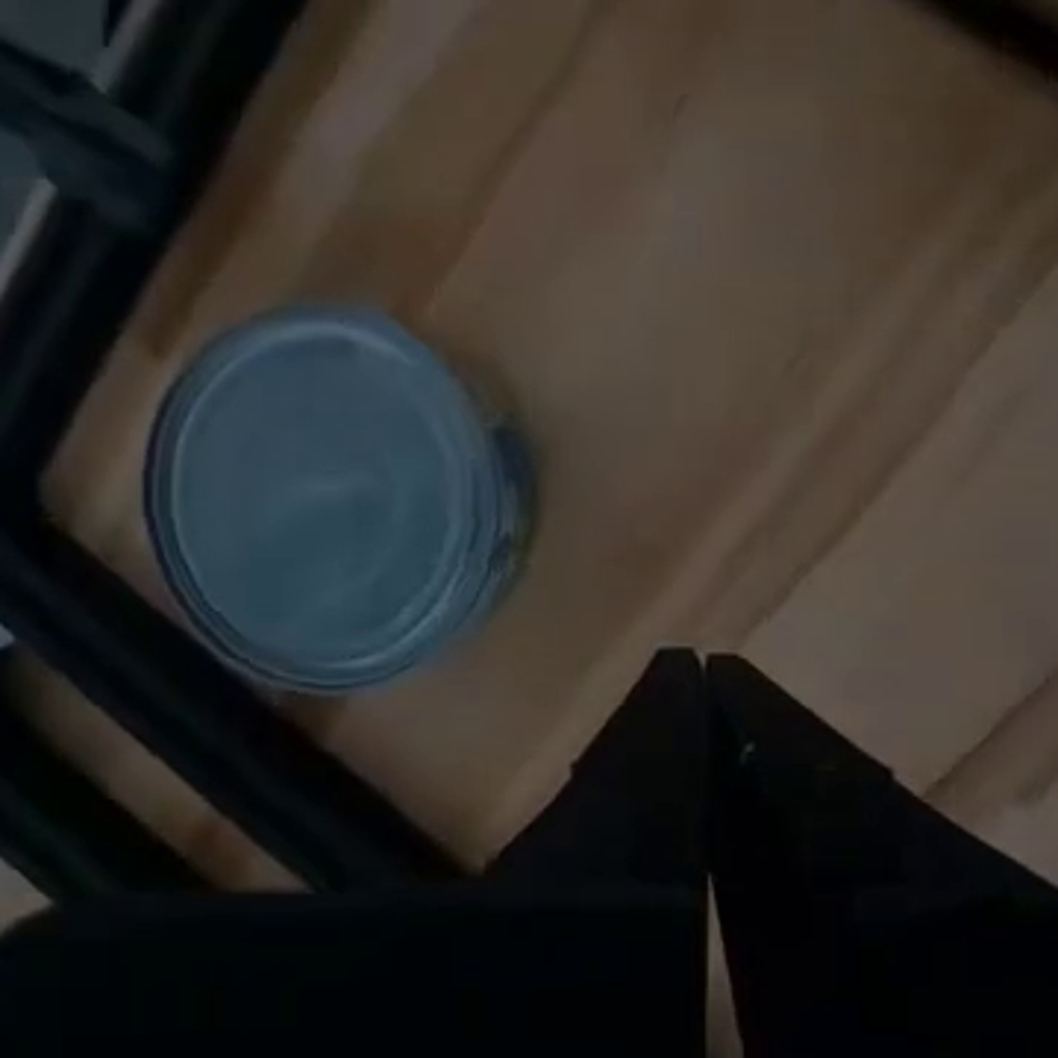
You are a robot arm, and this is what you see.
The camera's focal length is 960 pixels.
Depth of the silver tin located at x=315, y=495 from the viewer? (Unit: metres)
0.218 m
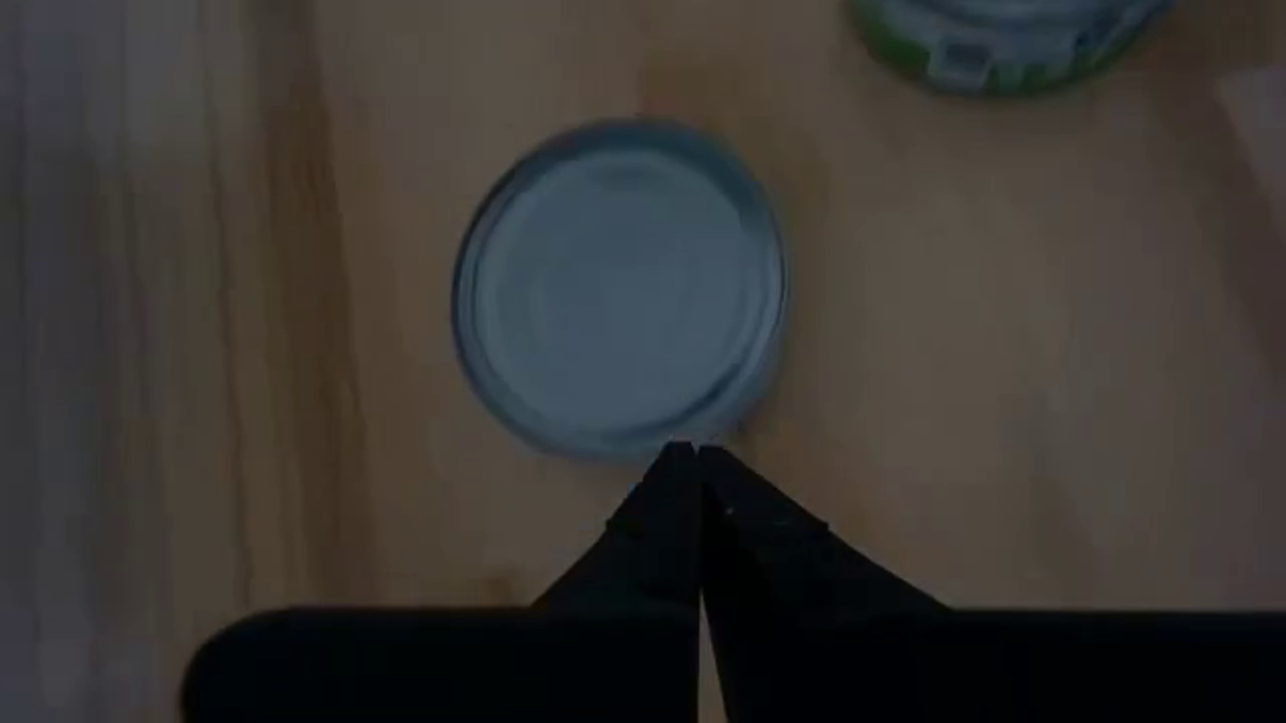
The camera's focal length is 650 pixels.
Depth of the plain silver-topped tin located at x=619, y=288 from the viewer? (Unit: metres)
0.158 m
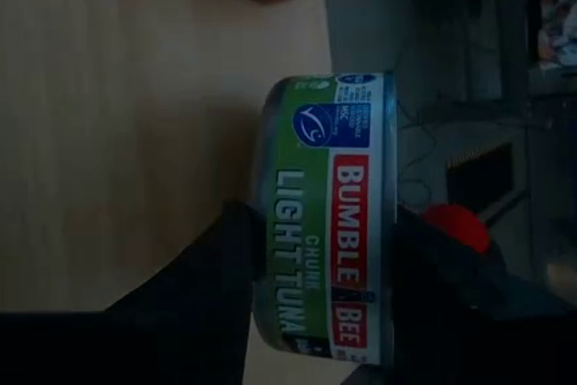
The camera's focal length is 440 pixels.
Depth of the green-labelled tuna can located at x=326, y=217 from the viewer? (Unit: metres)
0.092 m
